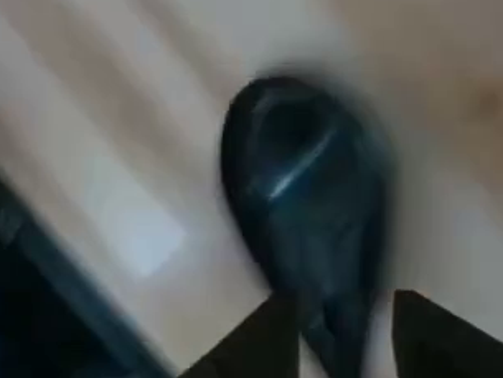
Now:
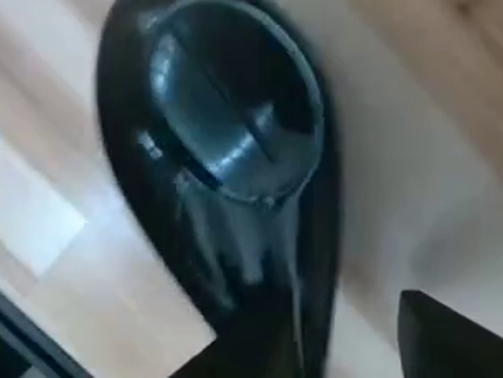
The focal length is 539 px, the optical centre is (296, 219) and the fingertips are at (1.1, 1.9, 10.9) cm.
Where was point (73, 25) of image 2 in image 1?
[199, 92]
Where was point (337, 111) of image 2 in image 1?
[389, 167]
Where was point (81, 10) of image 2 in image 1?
[207, 84]
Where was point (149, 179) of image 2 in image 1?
[258, 219]
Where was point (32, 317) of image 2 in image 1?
[125, 313]
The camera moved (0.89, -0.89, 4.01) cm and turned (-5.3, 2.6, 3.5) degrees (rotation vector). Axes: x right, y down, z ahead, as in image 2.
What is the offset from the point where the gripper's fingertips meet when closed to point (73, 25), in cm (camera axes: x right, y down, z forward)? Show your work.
Match in image 1: (199, 92)
Lens distortion: small
Without the rotation = (199, 92) rotated by (5.3, -2.6, -3.5) degrees = (161, 44)
Parallax in x = 161 - 73 = 88 px
Pixels from centre = 161 - 296 = -135 px
Depth = (focal length × move right - pixels from centre × move ahead) / parallax = (539 × 0.89 - (-135) × 4.01) / 88 = (479.71 - (-541.35)) / 88 = 1021.06 / 88 = 11.6 cm
Right of the camera = (x - centre x) × depth / focal length = (73 - 296) × 11.6 / 539 = -4.8 cm
Down from the camera = (y - centre y) × depth / focal length = (25 - 219) × 11.6 / 539 = -4.2 cm
From the fingertips = (right, down, depth) - fingertips = (-4.8, -4.2, 11.6) - (1.1, 1.9, 10.9) = (-5.9, -6.1, 0.7) cm
Between the fingers? no
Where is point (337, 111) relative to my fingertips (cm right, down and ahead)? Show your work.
Match in image 1: (389, 167)
Lens distortion: small
Without the rotation = (389, 167) rotated by (5.3, -2.6, -3.5) degrees = (360, 112)
Parallax in x = 360 - 337 = 23 px
Pixels from centre = 360 - 296 = 64 px
Depth = (focal length × move right - pixels from centre × move ahead) / parallax = (539 × 0.89 - 64 × 4.01) / 23 = (479.71 - 256.64) / 23 = 223.07 / 23 = 9.7 cm
Right of the camera = (x - centre x) × depth / focal length = (337 - 296) × 9.7 / 539 = 0.7 cm
Down from the camera = (y - centre y) × depth / focal length = (111 - 219) × 9.7 / 539 = -1.9 cm
From the fingertips = (right, down, depth) - fingertips = (0.7, -1.9, 9.7) - (1.1, 1.9, 10.9) = (-0.4, -3.8, -1.2) cm
Between the fingers? no
